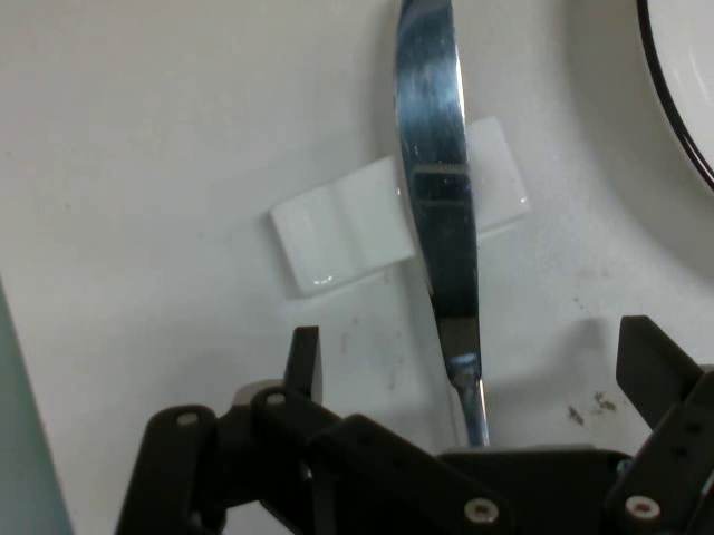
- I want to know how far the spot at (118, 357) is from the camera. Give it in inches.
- It's 8.9 inches away.
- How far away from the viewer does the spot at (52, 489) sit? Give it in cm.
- Roughly 23.7 centimetres from the viewpoint.
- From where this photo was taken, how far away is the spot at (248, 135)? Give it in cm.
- The depth is 22.1 centimetres.
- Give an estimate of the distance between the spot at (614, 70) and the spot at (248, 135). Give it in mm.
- approx 116 millimetres
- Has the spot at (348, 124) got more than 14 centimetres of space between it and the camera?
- Yes.
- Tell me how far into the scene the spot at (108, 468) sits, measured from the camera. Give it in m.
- Depth: 0.229 metres.
